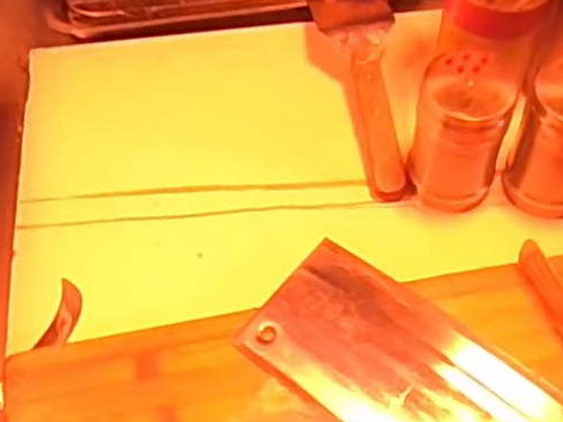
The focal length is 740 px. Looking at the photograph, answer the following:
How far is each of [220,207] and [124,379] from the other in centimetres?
14.6

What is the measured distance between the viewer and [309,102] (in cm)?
62.6

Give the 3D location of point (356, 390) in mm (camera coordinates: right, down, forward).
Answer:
(47, 112, 461)

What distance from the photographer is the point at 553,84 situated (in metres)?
0.473

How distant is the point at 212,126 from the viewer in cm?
62.0

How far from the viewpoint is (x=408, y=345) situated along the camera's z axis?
474 mm

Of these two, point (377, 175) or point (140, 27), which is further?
point (140, 27)

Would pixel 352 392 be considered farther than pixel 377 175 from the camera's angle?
No

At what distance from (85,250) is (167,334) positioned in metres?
0.099

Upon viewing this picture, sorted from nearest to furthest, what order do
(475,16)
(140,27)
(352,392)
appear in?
(352,392), (475,16), (140,27)

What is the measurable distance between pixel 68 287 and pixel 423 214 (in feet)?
0.848

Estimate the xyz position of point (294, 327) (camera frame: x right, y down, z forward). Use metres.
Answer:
(0.008, 0.075, 0.483)

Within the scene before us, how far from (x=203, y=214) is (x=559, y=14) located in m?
0.292

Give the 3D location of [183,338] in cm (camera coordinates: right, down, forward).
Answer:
(-6.2, 8.2, 48.3)

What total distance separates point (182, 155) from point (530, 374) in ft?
1.049

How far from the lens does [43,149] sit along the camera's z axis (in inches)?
23.20

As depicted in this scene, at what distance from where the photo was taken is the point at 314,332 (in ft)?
1.576

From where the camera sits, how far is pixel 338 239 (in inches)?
21.08

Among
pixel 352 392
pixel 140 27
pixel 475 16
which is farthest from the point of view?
pixel 140 27

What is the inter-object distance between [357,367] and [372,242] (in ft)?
0.332

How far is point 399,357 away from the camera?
470mm

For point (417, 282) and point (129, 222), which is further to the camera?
point (129, 222)

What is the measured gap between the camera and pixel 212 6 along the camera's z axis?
668mm
